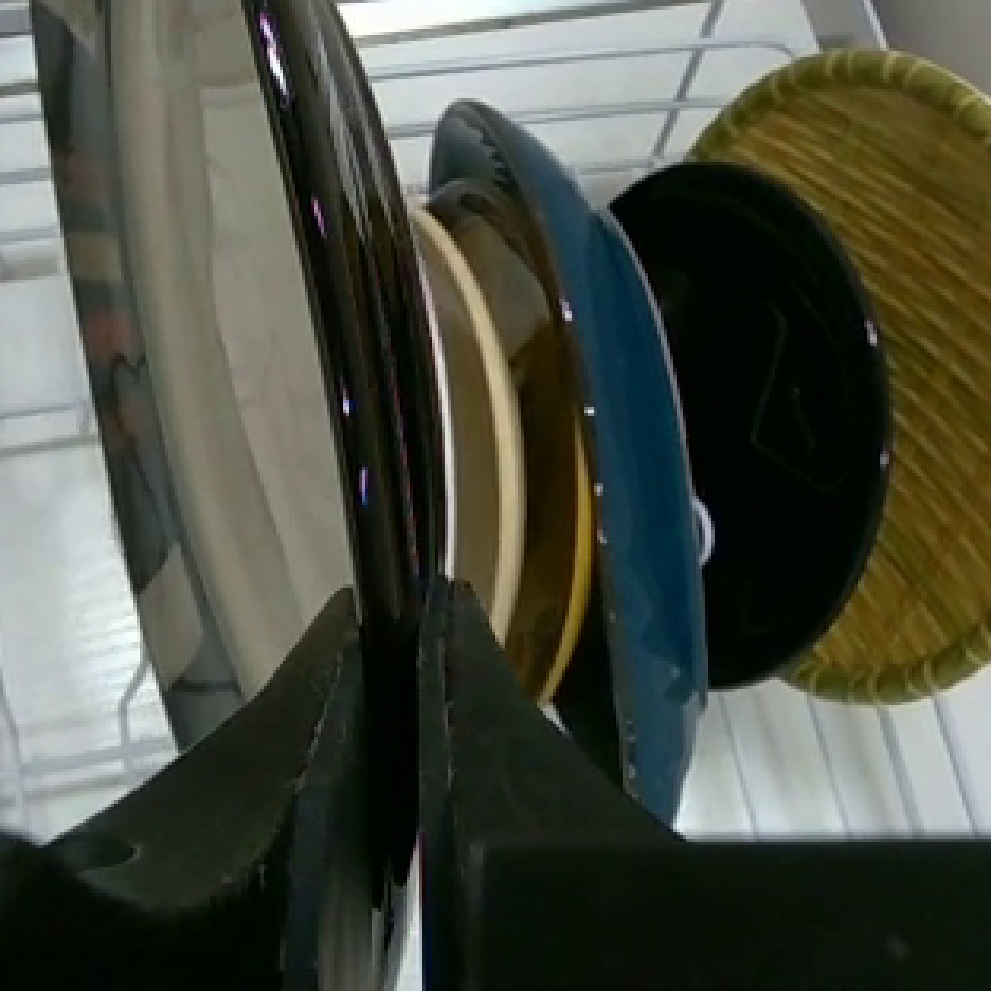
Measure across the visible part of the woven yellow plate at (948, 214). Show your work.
Physical size ≈ 15.7 cm
Edge pixels: (863, 50), (975, 669)
Size in pixels = √((975 − 863)² + (669 − 50)²) = 629 px
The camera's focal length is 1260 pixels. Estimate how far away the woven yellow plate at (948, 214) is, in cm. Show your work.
Depth = focal length × physical size / size in pixels = 1260 × 15.7 / 629 = 31.4 cm
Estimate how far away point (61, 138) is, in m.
0.230
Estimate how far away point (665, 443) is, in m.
0.287
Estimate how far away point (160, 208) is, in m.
0.209
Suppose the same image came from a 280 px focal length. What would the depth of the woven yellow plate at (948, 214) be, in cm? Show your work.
Depth = focal length × physical size / size in pixels = 280 × 15.7 / 629 = 7.0 cm
